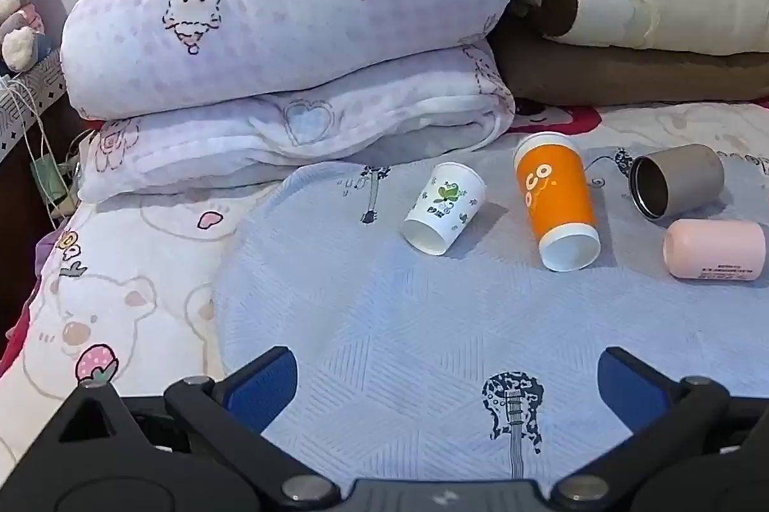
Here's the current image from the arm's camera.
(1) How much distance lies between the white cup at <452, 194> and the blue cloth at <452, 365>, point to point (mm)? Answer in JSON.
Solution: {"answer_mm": 170}
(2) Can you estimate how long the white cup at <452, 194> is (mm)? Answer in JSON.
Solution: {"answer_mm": 99}
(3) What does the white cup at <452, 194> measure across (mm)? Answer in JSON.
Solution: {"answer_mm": 55}
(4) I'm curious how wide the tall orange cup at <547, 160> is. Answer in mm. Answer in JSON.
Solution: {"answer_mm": 64}
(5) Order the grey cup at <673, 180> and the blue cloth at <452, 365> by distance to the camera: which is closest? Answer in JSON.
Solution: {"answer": "blue cloth"}
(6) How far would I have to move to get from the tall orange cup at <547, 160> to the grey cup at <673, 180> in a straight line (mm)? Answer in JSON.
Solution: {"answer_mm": 140}
